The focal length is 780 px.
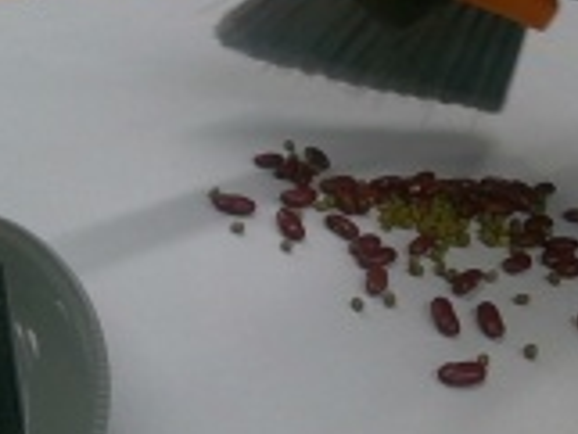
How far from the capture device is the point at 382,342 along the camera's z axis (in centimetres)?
25.5

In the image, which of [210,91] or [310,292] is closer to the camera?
[310,292]

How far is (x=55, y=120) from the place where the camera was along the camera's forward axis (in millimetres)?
338

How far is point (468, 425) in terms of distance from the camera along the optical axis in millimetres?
231

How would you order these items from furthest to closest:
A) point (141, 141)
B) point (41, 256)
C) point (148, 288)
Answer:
point (141, 141)
point (148, 288)
point (41, 256)

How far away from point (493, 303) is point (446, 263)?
0.98 inches

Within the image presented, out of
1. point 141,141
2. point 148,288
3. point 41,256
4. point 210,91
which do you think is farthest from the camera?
point 210,91

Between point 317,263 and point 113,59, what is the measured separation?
174 mm

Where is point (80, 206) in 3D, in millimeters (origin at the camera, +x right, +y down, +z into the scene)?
(-76, -3, 290)

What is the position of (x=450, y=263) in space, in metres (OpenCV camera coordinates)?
(0.063, 0.018, 0.299)

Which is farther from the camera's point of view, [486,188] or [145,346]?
[486,188]

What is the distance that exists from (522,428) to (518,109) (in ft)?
0.789

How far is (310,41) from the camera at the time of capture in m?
0.326

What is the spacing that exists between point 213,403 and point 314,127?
18.1 centimetres

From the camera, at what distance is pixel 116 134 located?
1.101 ft

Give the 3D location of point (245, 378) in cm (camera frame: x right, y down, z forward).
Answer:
(-1.3, 4.9, 23.2)

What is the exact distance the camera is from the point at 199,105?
371 mm

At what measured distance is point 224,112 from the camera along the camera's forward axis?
36.8 cm

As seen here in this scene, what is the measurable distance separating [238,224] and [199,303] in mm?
46

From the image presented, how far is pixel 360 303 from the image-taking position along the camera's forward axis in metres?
0.269

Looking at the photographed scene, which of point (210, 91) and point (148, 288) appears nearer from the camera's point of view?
point (148, 288)

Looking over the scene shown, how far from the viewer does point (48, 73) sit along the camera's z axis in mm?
371

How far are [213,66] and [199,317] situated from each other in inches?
7.51
